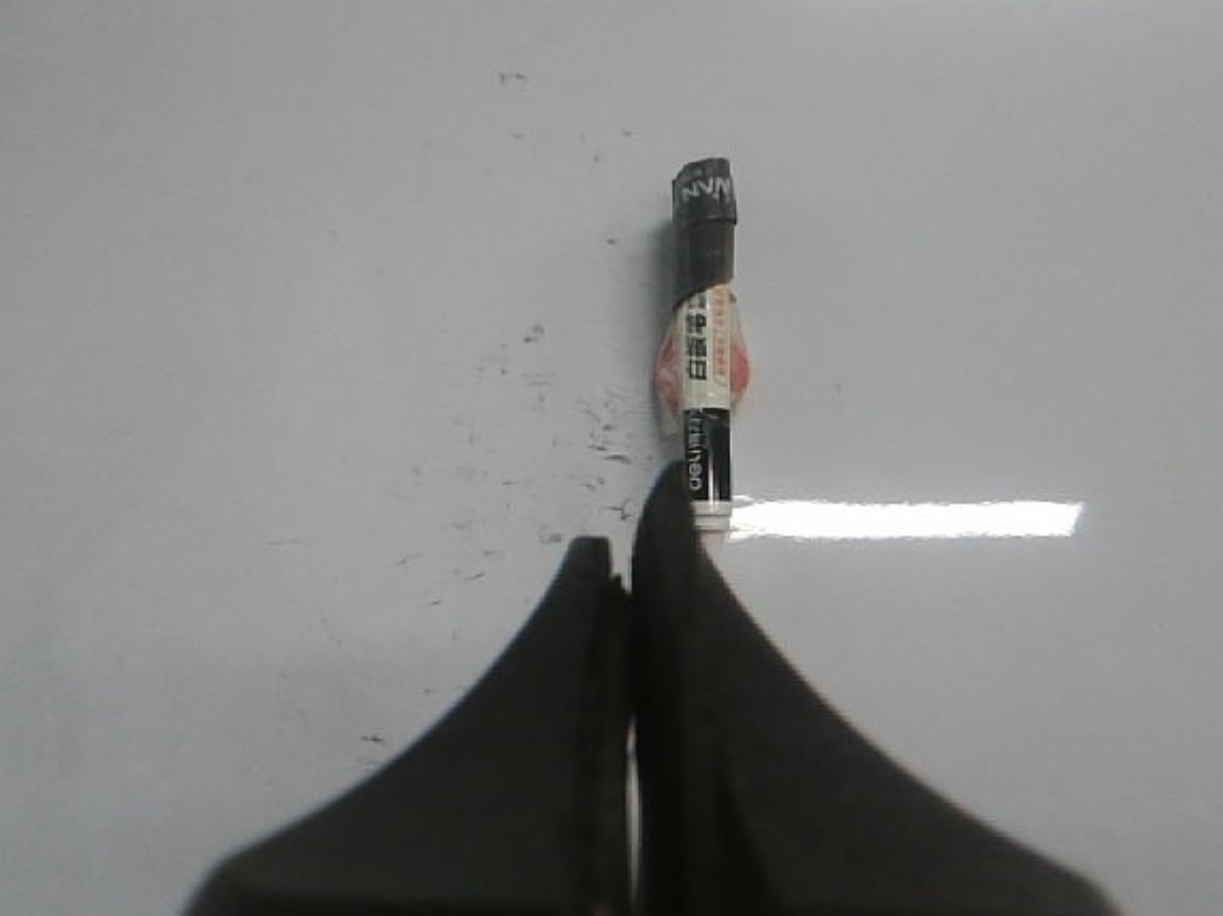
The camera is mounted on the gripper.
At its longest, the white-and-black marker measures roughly 114 mm.
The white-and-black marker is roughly 17 mm across.
